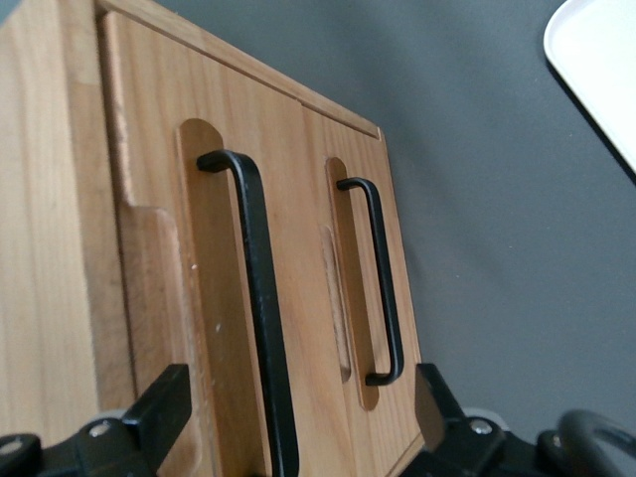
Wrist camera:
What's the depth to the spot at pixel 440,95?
around 39.7 cm
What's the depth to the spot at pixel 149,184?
around 16.5 cm
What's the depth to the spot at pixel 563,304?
around 34.9 cm
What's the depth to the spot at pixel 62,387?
around 14.5 cm
